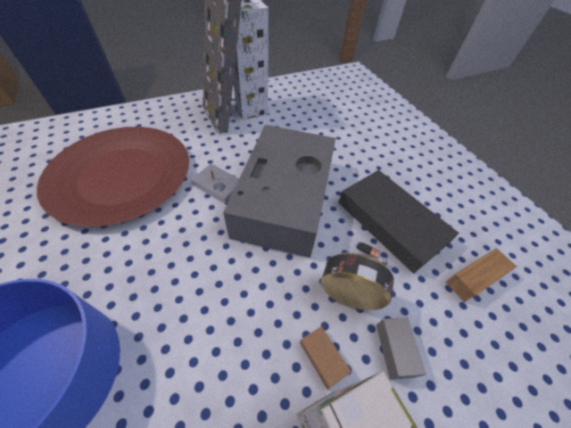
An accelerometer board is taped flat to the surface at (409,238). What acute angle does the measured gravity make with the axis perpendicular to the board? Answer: 0°
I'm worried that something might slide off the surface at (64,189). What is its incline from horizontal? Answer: 17°
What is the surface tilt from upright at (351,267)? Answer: 69°
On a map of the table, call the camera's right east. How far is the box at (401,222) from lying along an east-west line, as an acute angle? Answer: 54°
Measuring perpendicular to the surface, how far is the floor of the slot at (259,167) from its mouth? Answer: 12 mm
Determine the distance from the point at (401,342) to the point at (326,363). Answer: 91 mm
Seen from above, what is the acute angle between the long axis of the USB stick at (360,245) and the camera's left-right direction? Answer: 29°
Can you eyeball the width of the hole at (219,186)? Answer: 21 mm
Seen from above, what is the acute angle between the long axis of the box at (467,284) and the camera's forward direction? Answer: 57°
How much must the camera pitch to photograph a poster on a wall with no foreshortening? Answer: 53°
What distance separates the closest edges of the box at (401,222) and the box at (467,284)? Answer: 34 mm
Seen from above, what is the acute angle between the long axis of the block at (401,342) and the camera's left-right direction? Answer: 86°
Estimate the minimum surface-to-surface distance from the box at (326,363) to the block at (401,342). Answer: 48 mm
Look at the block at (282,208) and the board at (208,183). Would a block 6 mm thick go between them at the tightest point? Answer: yes
